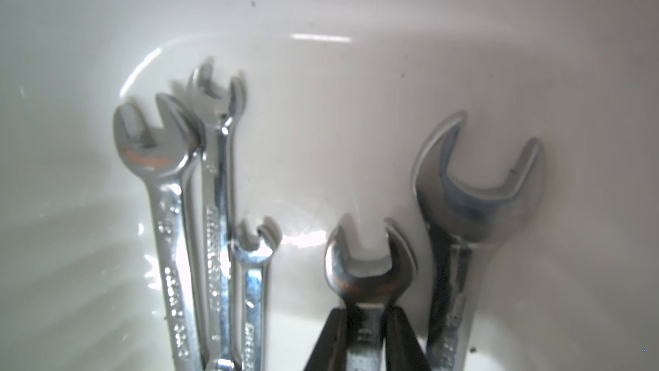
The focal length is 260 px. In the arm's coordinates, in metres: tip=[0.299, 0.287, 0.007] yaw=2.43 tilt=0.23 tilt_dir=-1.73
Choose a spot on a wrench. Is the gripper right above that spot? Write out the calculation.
Wrench: pixel (368, 264)
Where the gripper would land: (361, 322)
Gap right in the picture ~ 0.003 m
Gap up in the picture ~ 0.025 m
Picture right, in the arm's axes = (cos(yaw), sin(yaw)) = (cos(2.43), sin(2.43)) = (-0.757, 0.653)
Picture up, in the arm's axes = (-sin(yaw), cos(yaw)) = (-0.653, -0.757)
Move = gap right * picture right + gap up * picture up = 0.003 * (-0.757, 0.653) + 0.025 * (-0.653, -0.757) = (-0.019, -0.017) m
Target = tip + move = (0.299, 0.287) + (-0.019, -0.017) = (0.280, 0.270) m
Distance to move = sqrt((-0.019)**2 + (-0.017)**2) = 0.025 m
Lined up (within 0.02 m)? 0.025 >= 0.02, so no
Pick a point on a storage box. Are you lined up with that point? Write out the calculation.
Storage box: pixel (389, 2)
Where the gripper would land: (361, 322)
Gap right in the picture ~ 0.008 m
Gap up in the picture ~ 0.095 m
Picture right, in the arm's axes = (cos(yaw), sin(yaw)) = (cos(2.43), sin(2.43)) = (-0.757, 0.653)
Picture up, in the arm's axes = (-sin(yaw), cos(yaw)) = (-0.653, -0.757)
Move = gap right * picture right + gap up * picture up = 0.008 * (-0.757, 0.653) + 0.095 * (-0.653, -0.757) = (-0.068, -0.067) m
Target = tip + move = (0.299, 0.287) + (-0.068, -0.067) = (0.231, 0.220) m
Distance to move = sqrt((-0.068)**2 + (-0.067)**2) = 0.095 m
Lined up (within 0.02 m)? 0.095 >= 0.02, so no
